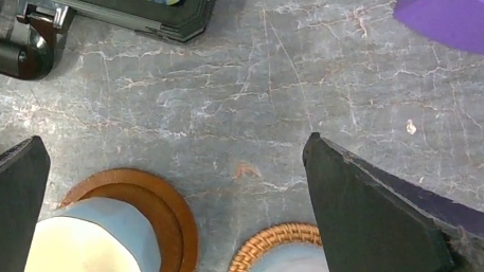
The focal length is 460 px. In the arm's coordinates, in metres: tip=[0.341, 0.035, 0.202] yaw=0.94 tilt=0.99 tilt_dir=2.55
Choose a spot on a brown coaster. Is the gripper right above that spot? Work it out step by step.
Brown coaster: at (127, 184)
Spot straight below the gripper: (193, 144)
Error right in the picture ≈ -0.048 m
Error up in the picture ≈ -0.030 m
Picture right, in the arm's axes = (cos(yaw), sin(yaw)) = (cos(0.94), sin(0.94)) = (0.590, 0.808)
Picture up, in the arm's axes = (-sin(yaw), cos(yaw)) = (-0.808, 0.590)
Move = error right · picture right + error up · picture up = -0.048 · (0.590, 0.808) + (-0.030) · (-0.808, 0.590) = (-0.004, -0.056) m
Goal = tip + move = (0.341, 0.035) + (-0.004, -0.056) = (0.337, -0.021) m
Distance to move = √((-0.004)² + (-0.056)²) = 0.056 m
Lined up (within 0.02 m)? 0.056 ≥ 0.02, so no
